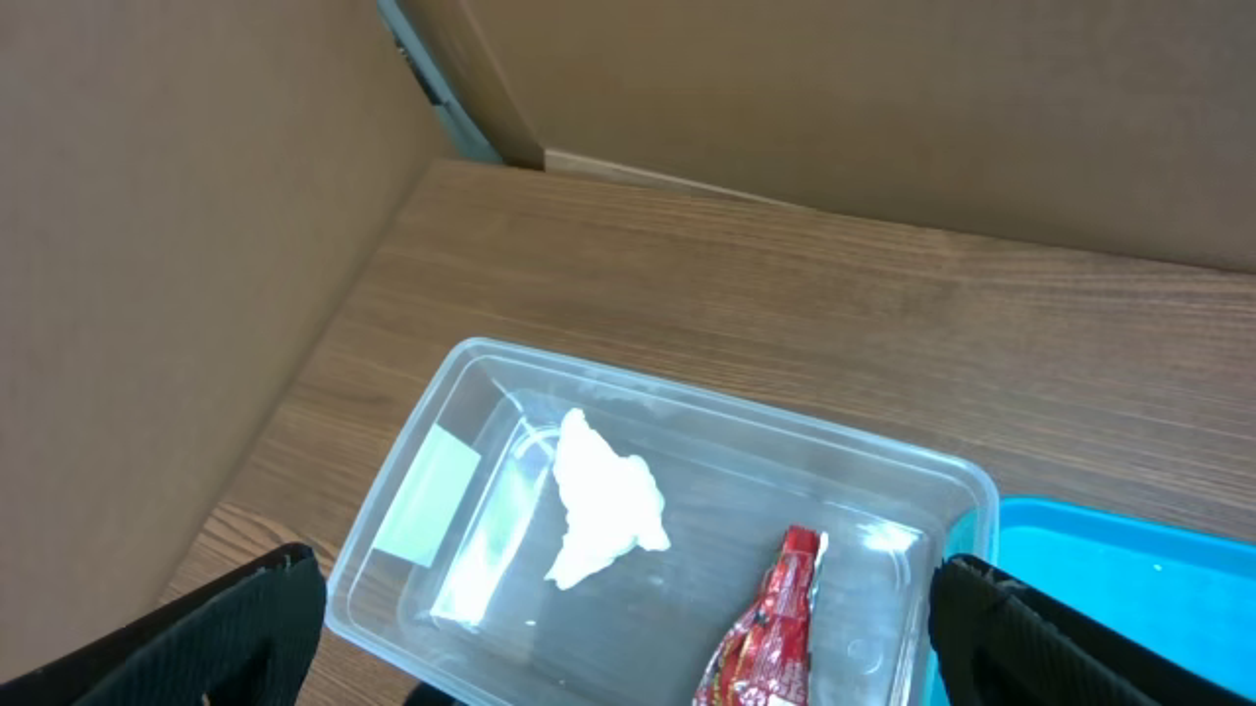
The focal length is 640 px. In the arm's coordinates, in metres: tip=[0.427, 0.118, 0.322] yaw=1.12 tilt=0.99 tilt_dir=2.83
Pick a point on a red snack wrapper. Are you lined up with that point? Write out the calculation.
Red snack wrapper: pixel (756, 669)
Spot straight below the gripper: (739, 679)
Gap right in the picture ≈ 0.010 m
Gap up in the picture ≈ 0.005 m
Picture right, in the arm's axes = (cos(yaw), sin(yaw)) = (cos(1.12), sin(1.12)) = (0.436, 0.900)
Picture up, in the arm's axes = (-sin(yaw), cos(yaw)) = (-0.900, 0.436)
Move = gap right * picture right + gap up * picture up = 0.010 * (0.436, 0.900) + 0.005 * (-0.900, 0.436) = (0.000, 0.011) m
Target = tip + move = (0.427, 0.118) + (0.000, 0.011) = (0.427, 0.129) m
Distance to move = sqrt(0.000^2 + 0.011^2) = 0.011 m
Lined up (within 0.02 m)? 0.011 < 0.02, so yes
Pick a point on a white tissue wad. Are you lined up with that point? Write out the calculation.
White tissue wad: pixel (609, 491)
Spot straight below the gripper: (739, 679)
Gap right in the picture ≈ -0.071 m
Gap up in the picture ≈ 0.105 m
Picture right, in the arm's axes = (cos(yaw), sin(yaw)) = (cos(1.12), sin(1.12)) = (0.436, 0.900)
Picture up, in the arm's axes = (-sin(yaw), cos(yaw)) = (-0.900, 0.436)
Move = gap right * picture right + gap up * picture up = -0.071 * (0.436, 0.900) + 0.105 * (-0.900, 0.436) = (-0.125, -0.018) m
Target = tip + move = (0.427, 0.118) + (-0.125, -0.018) = (0.302, 0.100) m
Distance to move = sqrt((-0.125)^2 + (-0.018)^2) = 0.126 m
Lined up (within 0.02 m)? 0.126 >= 0.02, so no
